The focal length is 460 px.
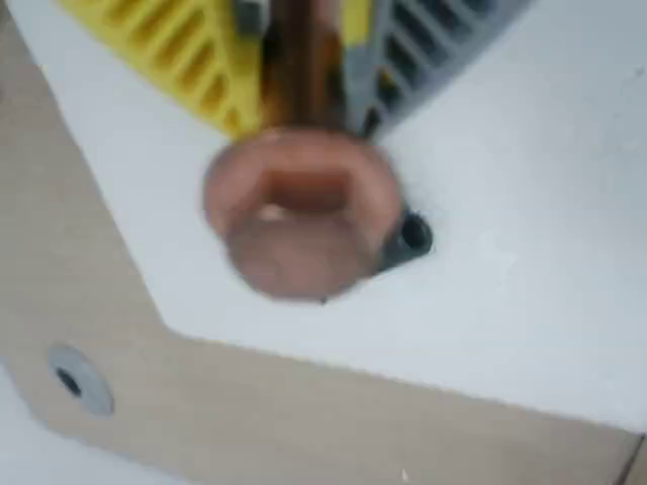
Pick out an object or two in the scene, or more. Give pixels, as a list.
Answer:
- copper bolt (298, 216)

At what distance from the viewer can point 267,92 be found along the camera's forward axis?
9.0cm

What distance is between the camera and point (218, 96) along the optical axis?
0.303ft

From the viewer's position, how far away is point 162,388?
205 mm
